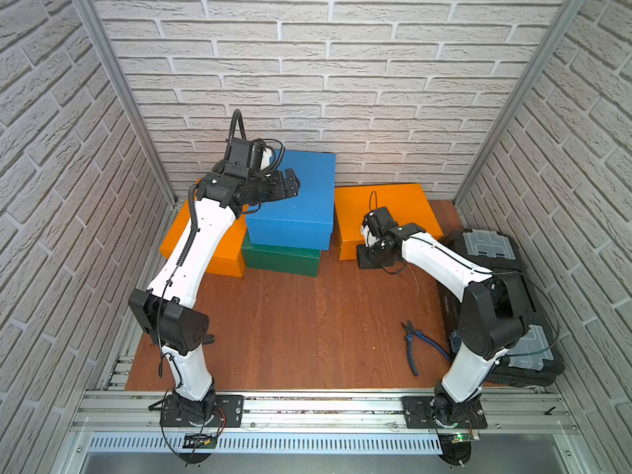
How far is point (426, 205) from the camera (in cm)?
106.2
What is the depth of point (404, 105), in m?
0.971
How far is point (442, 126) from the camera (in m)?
1.028
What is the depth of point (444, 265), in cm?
55.8
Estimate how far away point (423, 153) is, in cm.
110.9
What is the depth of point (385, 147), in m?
1.093
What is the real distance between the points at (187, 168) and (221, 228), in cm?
74.3
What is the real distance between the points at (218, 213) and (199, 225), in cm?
3.7
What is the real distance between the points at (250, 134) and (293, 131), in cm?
15.1
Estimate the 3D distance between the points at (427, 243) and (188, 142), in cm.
87.5
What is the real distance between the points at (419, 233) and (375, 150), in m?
0.533
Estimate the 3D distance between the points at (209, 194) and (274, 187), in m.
0.187
